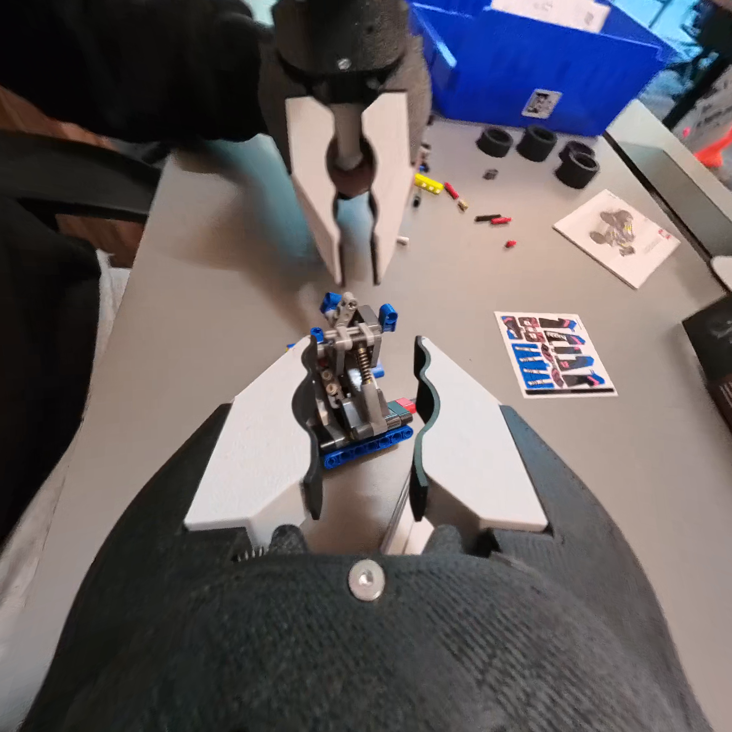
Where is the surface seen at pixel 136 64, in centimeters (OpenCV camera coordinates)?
(-17.5, -23.0, 23.5)

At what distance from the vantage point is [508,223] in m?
0.324

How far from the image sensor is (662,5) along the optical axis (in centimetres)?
379.1

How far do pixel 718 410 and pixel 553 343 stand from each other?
0.146 metres

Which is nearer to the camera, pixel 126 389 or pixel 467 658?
pixel 467 658

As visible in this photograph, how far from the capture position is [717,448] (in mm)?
236

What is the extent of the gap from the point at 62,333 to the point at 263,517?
0.266 metres

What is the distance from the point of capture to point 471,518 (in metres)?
0.063

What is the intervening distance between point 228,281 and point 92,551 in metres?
0.172

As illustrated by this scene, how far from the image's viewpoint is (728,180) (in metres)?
2.320

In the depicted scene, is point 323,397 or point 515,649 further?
point 323,397

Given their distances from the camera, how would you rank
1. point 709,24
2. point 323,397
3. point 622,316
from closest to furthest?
point 323,397 → point 622,316 → point 709,24

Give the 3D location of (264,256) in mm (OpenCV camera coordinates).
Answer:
(-81, -87, 244)

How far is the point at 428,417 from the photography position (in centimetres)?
10.5

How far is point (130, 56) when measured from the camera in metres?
0.232

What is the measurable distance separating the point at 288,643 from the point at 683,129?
3.051 m

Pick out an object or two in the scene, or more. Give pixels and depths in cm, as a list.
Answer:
- sticker sheet (554, 354): 25.1 cm
- lego model (354, 380): 15.5 cm
- desk (222, 300): 21.7 cm

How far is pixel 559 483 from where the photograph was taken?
6.9 cm
